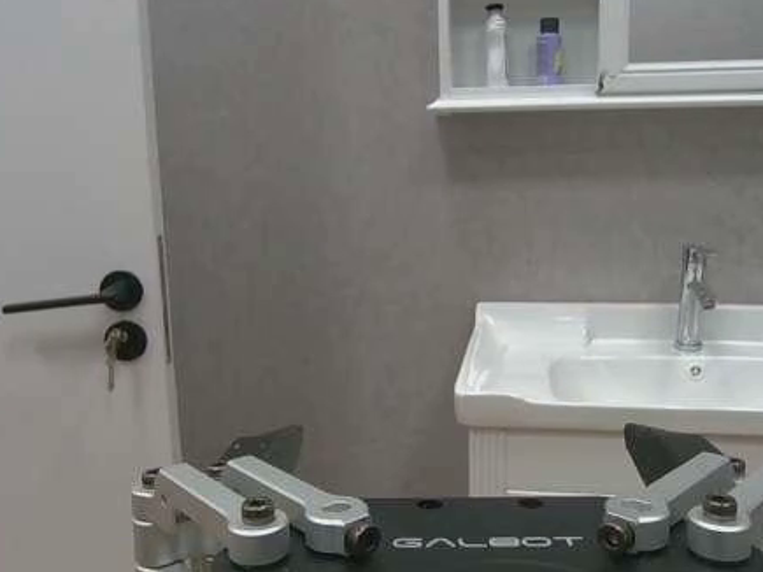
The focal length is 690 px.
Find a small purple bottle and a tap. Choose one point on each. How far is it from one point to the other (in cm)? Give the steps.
Small purple bottle: at (549, 42), depth ≈ 121.5 cm
Tap: at (697, 297), depth ≈ 123.9 cm
Difference in the image plane ≈ 52.4 cm
Depth difference = 123.9 - 121.5 = 2.4 cm
Distance = √(difference in the image plane² + depth difference²) = √(52.4² + 2.4²) = 52.5 cm
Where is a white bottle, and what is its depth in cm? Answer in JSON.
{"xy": [499, 25], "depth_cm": 122.3}
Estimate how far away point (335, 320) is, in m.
1.429
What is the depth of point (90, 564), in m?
0.925
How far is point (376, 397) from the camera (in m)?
1.447
